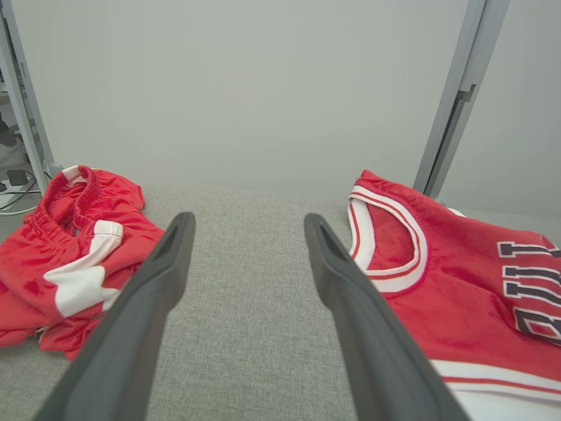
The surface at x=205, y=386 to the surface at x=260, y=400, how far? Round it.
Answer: 4 centimeters
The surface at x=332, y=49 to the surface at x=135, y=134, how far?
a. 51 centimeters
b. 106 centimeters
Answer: a
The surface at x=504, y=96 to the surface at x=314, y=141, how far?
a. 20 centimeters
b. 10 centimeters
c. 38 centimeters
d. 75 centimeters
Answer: c
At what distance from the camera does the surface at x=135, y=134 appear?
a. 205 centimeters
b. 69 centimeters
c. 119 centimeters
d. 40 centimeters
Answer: b
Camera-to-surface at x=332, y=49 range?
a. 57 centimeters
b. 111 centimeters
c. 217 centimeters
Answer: a
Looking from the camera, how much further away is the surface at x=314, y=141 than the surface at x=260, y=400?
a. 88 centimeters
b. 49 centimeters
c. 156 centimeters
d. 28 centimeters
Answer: b
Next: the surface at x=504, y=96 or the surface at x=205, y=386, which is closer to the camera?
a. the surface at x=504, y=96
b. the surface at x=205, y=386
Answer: b
